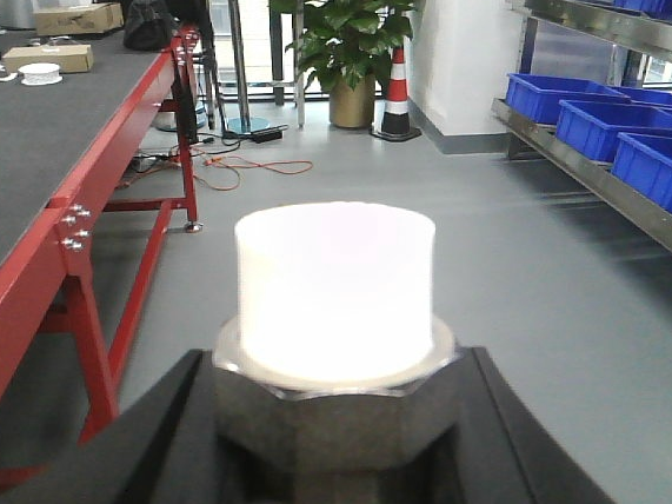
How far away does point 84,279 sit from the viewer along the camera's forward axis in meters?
0.962

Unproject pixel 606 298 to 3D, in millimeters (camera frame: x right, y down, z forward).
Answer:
(945, 161, 2073)

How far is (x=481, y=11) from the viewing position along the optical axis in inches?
110.90

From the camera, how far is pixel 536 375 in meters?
1.737

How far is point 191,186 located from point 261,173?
612mm

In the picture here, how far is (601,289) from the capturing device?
2.123 meters

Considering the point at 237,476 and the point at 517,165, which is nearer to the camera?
the point at 237,476

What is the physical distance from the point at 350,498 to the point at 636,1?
9.725ft

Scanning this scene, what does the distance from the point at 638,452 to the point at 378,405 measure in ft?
5.531

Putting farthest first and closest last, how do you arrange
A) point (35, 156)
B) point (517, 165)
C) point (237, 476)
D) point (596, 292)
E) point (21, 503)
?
point (517, 165) → point (596, 292) → point (35, 156) → point (237, 476) → point (21, 503)

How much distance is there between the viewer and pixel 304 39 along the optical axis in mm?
3209

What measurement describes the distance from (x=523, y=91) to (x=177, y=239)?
5.598ft

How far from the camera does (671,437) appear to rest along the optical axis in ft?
5.117

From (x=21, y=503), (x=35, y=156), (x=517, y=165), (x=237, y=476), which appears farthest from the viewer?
(x=517, y=165)

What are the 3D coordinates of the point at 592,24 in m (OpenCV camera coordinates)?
(0.968, -0.862, 2.182)

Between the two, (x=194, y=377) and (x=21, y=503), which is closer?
(x=21, y=503)

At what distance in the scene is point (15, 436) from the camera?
1.490 m

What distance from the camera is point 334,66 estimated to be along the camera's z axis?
3.370m

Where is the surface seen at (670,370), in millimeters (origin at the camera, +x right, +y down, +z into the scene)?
(992, 350, 1778)

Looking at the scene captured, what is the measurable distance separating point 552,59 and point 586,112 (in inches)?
26.72

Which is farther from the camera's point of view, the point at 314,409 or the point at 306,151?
the point at 306,151

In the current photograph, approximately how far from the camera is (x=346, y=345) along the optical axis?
0.089 m

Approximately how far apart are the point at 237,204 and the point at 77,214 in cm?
164.7
